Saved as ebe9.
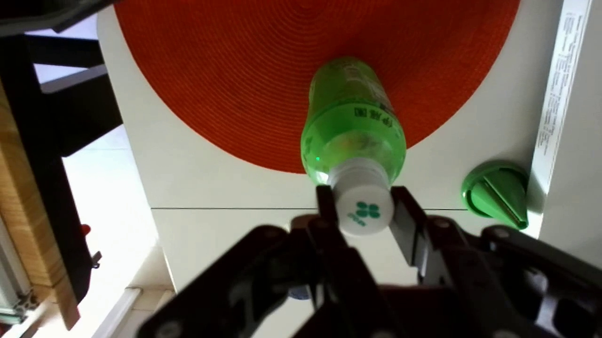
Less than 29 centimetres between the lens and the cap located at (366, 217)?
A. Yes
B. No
A
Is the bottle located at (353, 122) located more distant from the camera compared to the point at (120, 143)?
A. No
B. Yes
A
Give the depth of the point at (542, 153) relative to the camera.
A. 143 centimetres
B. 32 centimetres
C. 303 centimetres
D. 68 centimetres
B
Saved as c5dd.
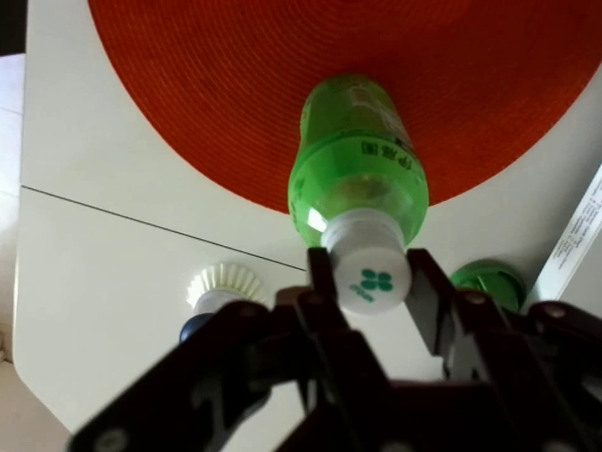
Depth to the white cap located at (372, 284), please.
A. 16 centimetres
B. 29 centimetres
A
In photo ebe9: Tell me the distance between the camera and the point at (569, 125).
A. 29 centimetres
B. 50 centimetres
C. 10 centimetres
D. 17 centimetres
A
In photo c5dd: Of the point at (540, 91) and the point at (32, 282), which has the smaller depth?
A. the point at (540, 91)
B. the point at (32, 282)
A
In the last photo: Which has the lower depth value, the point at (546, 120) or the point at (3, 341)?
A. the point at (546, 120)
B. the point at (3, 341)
A
